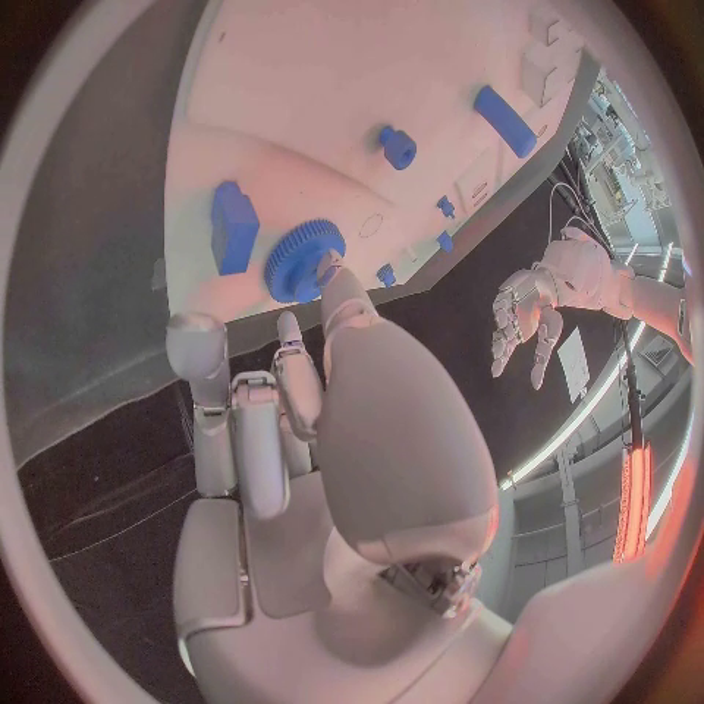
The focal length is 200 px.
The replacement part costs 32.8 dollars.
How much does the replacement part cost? 32.8 dollars
distance camera point <518, 365>
Use centimetres. Just the number. 83.9
Find the depth of the blue gear near <304, 260>. Use centimetres. Just the number. 11.7
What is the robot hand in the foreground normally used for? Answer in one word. Grasping
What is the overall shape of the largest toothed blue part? Round, like a disc
Could you work out the distance between the blue block near <233, 223> and the blue gear near <304, 260>, in centimetres? Just the number. 6.4
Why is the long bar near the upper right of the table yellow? The long bar on the table is blue, not yellow.
Camera-to-blue block near <233, 223> range, in centimetres? Just the number. 5.5
